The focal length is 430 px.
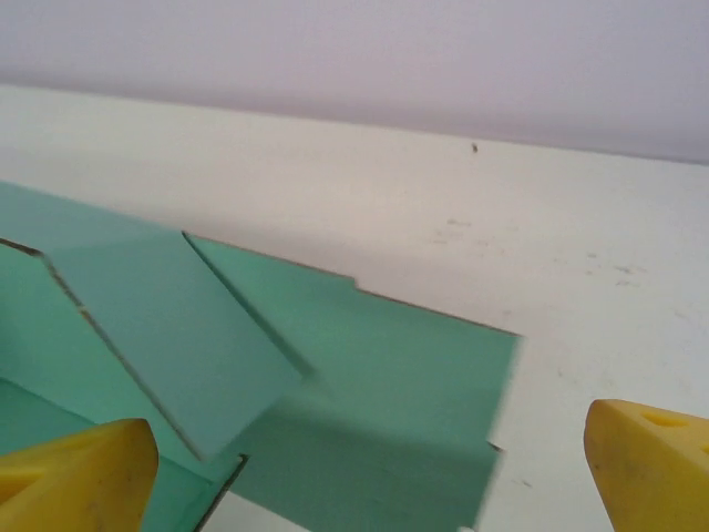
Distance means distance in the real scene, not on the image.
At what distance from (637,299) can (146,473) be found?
1.207 ft

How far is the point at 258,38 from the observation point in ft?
1.42

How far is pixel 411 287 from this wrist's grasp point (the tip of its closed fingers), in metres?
0.25

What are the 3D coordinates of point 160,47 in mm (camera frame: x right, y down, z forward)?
(-204, -226, 445)

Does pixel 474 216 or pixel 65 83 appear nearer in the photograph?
pixel 474 216

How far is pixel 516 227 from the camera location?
1.276 ft

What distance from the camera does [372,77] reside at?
0.45 m

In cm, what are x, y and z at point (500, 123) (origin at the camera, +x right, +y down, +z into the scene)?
(15.9, -15.7, 47.8)

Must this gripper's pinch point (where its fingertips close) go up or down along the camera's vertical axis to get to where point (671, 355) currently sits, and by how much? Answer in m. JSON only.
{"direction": "down", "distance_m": 0.030}

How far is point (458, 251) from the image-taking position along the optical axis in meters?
0.36

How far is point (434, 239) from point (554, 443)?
7.03 inches

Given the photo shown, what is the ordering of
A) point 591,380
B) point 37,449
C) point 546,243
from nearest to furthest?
point 37,449 < point 591,380 < point 546,243

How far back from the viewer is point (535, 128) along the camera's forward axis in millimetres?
476

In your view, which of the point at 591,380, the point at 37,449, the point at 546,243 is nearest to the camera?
the point at 37,449

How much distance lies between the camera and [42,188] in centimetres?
37.5

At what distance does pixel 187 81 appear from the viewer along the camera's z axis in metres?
0.47

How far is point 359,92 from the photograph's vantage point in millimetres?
467

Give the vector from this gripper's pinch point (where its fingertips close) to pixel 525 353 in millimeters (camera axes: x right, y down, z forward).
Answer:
(119, 27, 212)

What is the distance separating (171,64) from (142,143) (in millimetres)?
98

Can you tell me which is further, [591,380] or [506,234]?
[506,234]

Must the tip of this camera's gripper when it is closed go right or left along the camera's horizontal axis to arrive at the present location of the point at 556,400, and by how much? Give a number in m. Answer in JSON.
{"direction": "right", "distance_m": 0.131}

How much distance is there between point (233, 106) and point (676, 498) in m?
0.51

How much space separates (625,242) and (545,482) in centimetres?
23.9

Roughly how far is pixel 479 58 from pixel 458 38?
0.03 metres

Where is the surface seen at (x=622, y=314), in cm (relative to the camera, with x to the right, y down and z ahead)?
(20.6, 3.8, 33.3)

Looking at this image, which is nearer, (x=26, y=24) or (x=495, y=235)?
(x=495, y=235)

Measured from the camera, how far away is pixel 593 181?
43.9cm
